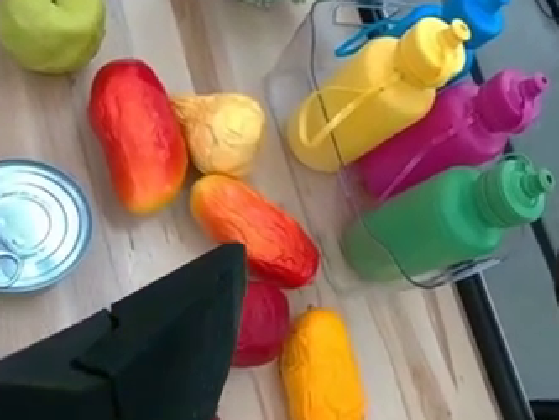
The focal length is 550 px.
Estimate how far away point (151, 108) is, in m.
0.392
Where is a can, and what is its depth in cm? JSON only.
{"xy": [12, 220], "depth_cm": 33.4}
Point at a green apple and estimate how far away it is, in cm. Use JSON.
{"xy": [51, 4], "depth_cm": 36.4}
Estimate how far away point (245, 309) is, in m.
0.374
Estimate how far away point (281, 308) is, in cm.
39.2
